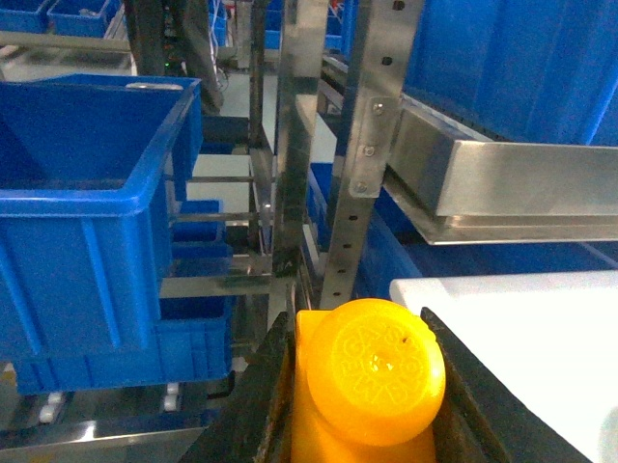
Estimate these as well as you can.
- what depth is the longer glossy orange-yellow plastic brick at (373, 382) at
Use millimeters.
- Roughly 68 millimeters from the viewpoint.
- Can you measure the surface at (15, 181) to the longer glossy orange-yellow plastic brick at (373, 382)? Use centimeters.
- Around 77.8 centimeters.
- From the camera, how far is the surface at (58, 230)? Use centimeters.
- It's about 29.4 centimeters away.
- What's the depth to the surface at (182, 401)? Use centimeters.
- I'd estimate 85.6 centimeters.
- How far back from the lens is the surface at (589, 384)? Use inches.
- Its depth is about 14.4 inches.
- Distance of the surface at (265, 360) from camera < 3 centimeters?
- No
